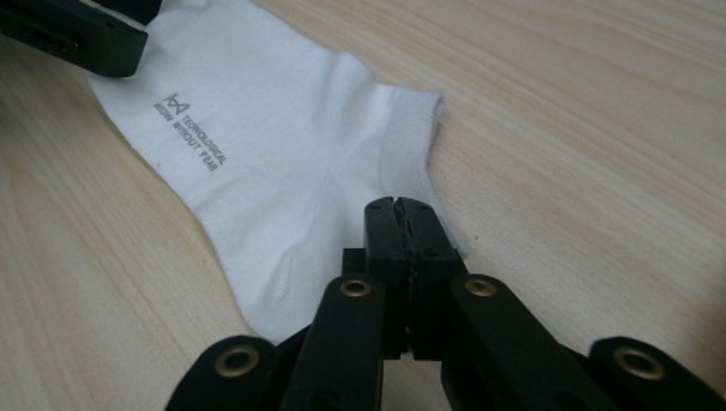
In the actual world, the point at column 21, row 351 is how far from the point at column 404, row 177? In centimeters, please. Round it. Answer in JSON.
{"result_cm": 13}
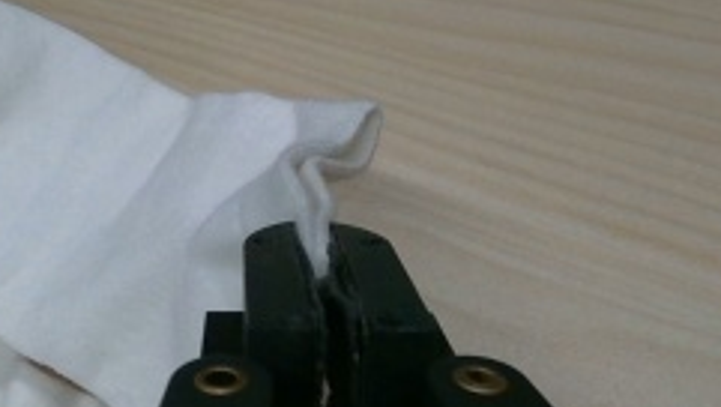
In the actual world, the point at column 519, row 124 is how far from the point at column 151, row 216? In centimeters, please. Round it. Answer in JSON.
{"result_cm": 11}
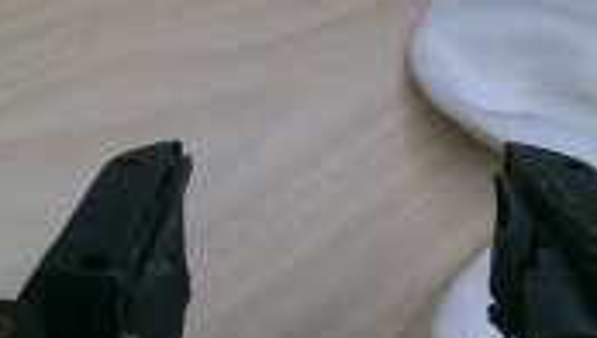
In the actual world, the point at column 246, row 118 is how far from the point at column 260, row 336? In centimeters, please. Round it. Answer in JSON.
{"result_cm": 5}
